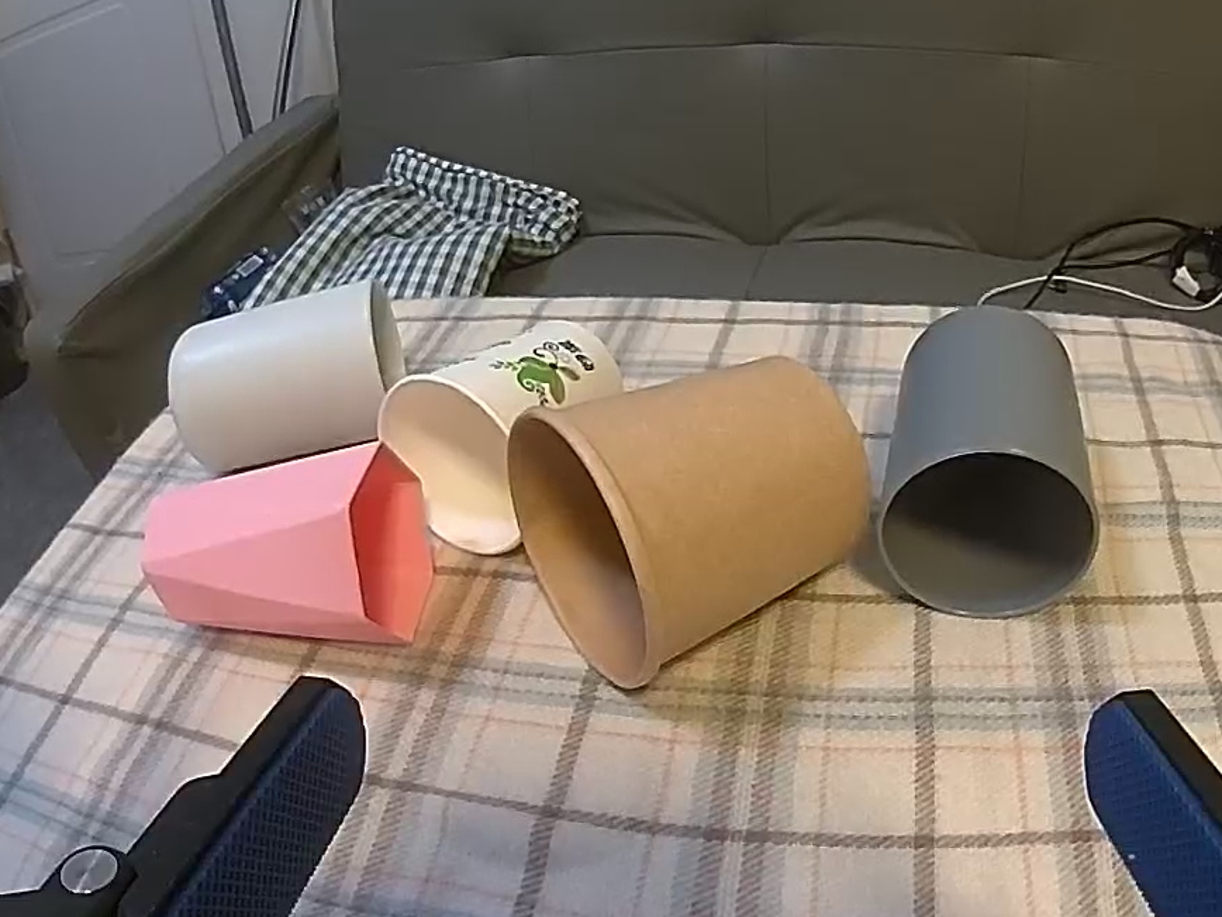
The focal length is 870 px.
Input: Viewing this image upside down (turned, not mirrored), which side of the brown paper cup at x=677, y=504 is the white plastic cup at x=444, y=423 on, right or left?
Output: right
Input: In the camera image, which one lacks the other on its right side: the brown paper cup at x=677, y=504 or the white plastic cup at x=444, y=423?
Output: the brown paper cup
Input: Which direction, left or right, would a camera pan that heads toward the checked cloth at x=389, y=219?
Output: left
